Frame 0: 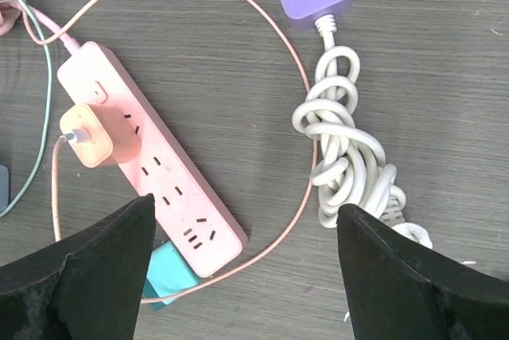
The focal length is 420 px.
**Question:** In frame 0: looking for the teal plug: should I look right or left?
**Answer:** Left.

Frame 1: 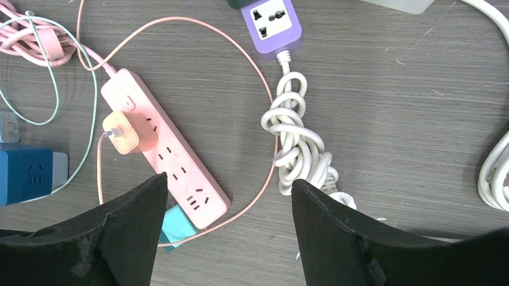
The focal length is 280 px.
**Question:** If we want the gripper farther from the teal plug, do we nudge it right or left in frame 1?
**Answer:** Right.

